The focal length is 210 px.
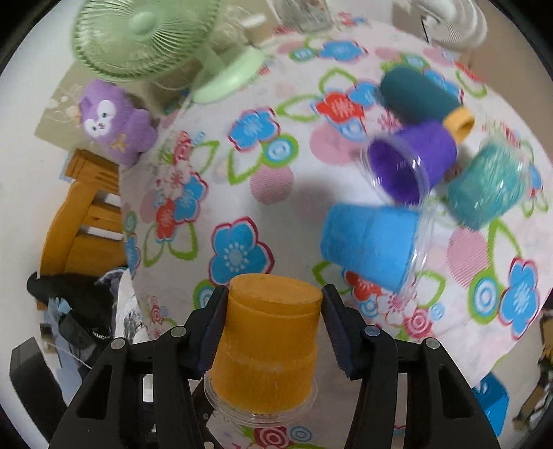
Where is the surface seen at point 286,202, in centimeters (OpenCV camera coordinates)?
(1.2, -3.7, 23.1)

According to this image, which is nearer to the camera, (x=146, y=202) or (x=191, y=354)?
(x=191, y=354)

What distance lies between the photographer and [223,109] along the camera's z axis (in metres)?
0.311

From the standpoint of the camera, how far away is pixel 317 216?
21.5cm

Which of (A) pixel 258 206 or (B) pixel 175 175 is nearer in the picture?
(A) pixel 258 206

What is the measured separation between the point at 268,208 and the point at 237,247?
0.057m

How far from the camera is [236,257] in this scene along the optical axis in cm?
24.2

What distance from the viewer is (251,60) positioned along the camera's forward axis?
29.9 cm

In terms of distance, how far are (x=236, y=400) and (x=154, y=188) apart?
363 millimetres

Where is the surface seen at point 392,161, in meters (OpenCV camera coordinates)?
(0.113, -0.073, 0.173)

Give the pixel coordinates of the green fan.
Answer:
(145, 38)

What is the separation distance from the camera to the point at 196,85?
0.330 m

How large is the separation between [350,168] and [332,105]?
0.100 m

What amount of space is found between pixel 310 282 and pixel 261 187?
0.122 meters

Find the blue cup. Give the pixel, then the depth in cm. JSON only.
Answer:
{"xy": [373, 245], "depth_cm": 13.5}

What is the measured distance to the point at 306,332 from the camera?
0.315ft

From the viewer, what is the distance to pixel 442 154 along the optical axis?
128 millimetres

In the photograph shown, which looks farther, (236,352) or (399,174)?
(399,174)

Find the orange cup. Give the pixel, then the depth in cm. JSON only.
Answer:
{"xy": [266, 349], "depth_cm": 9.0}

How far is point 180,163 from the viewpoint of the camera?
0.319 meters
